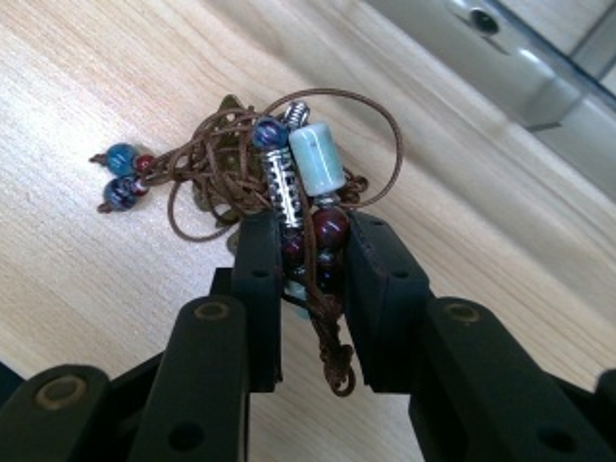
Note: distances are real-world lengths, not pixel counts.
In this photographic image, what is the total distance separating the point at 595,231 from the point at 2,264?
184mm

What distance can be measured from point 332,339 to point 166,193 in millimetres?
68

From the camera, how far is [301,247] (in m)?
0.10

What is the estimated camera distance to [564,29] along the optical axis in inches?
4.78

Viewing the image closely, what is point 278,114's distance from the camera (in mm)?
111

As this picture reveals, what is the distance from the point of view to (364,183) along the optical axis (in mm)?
126

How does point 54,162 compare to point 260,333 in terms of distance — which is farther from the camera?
point 54,162

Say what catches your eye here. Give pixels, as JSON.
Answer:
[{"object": "beaded cord bracelet", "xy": [293, 178]}]

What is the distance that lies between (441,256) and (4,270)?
0.14 metres

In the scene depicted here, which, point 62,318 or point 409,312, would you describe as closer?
point 409,312

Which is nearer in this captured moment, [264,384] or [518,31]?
[264,384]

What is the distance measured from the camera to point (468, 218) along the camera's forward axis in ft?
0.42

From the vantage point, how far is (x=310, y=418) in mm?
136

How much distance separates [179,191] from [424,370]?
87mm

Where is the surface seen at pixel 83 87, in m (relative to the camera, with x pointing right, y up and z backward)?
(-0.068, 0.044, -0.122)

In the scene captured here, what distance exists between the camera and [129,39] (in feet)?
0.40

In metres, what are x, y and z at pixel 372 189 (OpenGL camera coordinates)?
(0.019, 0.012, -0.128)

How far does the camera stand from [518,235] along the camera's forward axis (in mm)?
129
